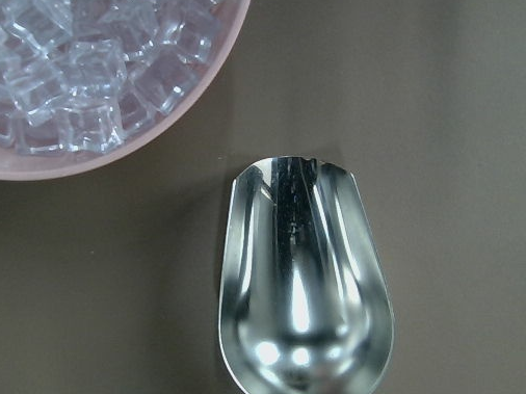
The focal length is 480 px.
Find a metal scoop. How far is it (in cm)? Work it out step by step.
Pixel: (306, 312)
Endpoints: (219, 312), (391, 312)
Size in the image = 391 - 219 = 172 px
Real size ≈ 9.7 cm
Depth = focal length * real size / size in the image = 480 * 9.7 / 172 = 27.1 cm
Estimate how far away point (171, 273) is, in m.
0.306
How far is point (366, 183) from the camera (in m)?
0.299
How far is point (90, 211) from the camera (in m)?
0.301
